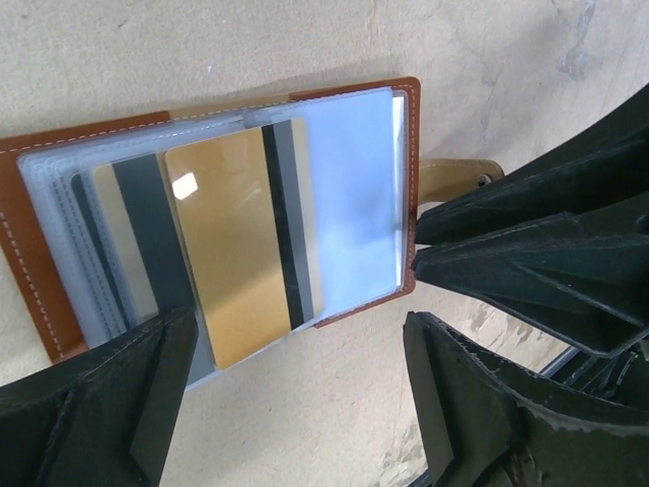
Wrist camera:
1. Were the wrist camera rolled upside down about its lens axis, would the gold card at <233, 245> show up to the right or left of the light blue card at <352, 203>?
right
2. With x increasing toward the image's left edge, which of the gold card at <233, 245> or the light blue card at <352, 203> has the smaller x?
the light blue card
